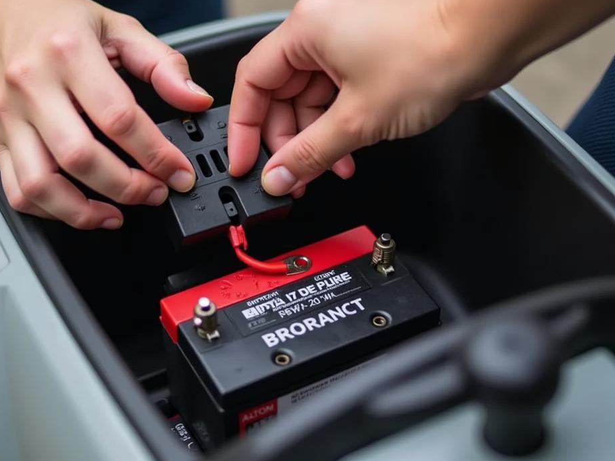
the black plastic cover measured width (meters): 0.07
